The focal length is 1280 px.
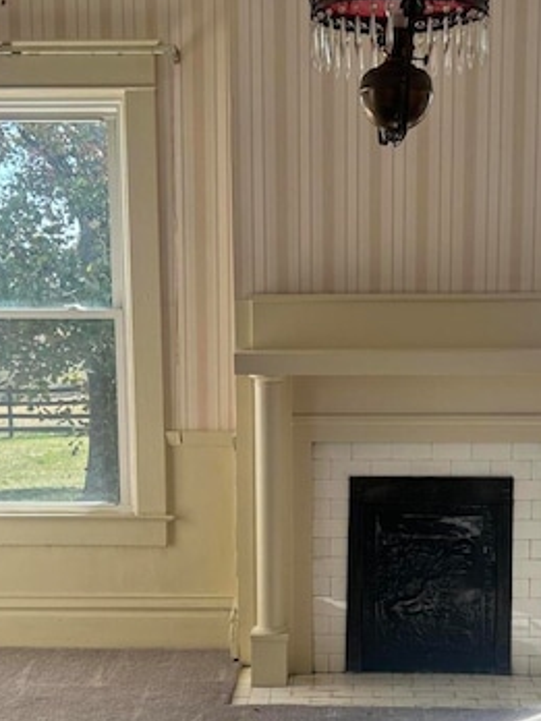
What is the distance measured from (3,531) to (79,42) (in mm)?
1938

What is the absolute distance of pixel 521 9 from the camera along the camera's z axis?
188 inches

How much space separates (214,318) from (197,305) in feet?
0.27

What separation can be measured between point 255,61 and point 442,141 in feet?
2.42

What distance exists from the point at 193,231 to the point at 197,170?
23 cm

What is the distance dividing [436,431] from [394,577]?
577 millimetres

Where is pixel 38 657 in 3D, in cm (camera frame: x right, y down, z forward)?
(-94, 120, 510)

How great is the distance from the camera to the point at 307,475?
4.86 metres

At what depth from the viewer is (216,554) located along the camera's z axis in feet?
17.2

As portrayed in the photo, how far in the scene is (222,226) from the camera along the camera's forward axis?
5.14 m

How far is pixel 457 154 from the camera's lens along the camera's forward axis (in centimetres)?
480

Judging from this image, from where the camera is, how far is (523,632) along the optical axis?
4787mm

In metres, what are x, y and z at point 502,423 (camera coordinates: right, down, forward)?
(0.87, 0.24, 4.79)

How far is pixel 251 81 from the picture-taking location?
481 cm

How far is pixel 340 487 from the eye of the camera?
15.9 ft

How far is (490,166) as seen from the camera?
15.7ft

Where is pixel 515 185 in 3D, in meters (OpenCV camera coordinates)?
(0.90, -0.64, 4.79)

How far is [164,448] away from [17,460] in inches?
24.4
